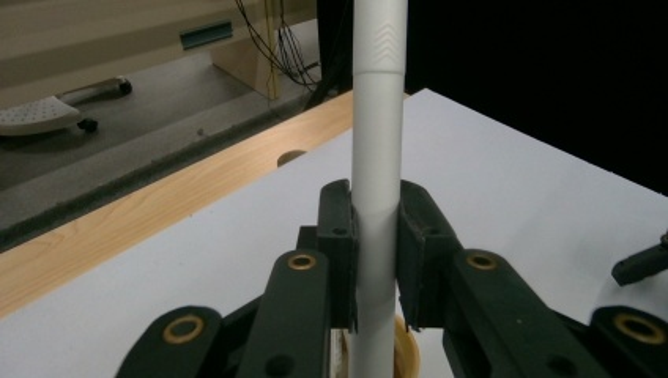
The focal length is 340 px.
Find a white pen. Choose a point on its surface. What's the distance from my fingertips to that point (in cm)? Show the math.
Where the fingertips would meet: at (363, 211), depth ≈ 11.4 cm
White pen: at (377, 158), depth ≈ 8.8 cm
Ahead = object depth - fingertip depth = 8.8 - 11.4 = -2.6 cm
Right of the fingertips ≈ 0.1 cm
Down from the fingertips ≈ -1.5 cm
Total distance = sqrt(ahead^2 + right^2 + down^2) = sqrt((-2.6)^2 + 0.1^2 + (-1.5)^2) = 3.0 cm
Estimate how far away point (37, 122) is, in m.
1.34
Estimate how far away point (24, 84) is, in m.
1.02
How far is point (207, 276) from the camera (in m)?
0.29
